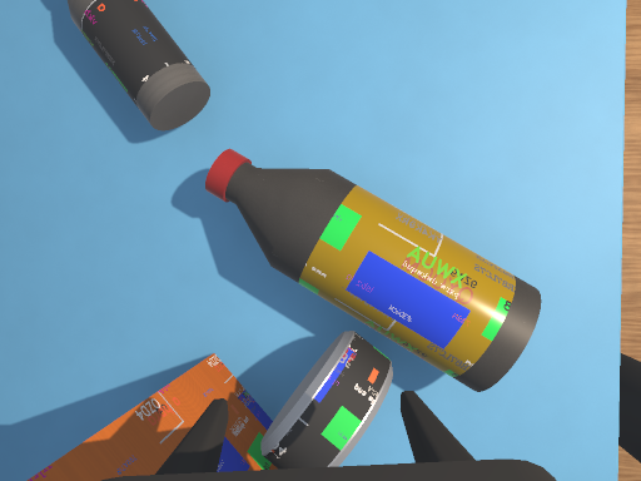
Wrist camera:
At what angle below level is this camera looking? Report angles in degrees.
Approx. 83°
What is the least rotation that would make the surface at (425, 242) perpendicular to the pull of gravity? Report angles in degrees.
Approx. 45°
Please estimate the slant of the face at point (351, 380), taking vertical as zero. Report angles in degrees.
Approx. 48°
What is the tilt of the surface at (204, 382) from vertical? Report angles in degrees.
Approx. 0°
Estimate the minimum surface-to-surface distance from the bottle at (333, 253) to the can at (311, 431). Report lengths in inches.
Approx. 0.3 in
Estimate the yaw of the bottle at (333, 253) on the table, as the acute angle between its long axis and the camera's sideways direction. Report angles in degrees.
Approx. 31°
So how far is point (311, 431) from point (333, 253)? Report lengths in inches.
Approx. 3.5 in
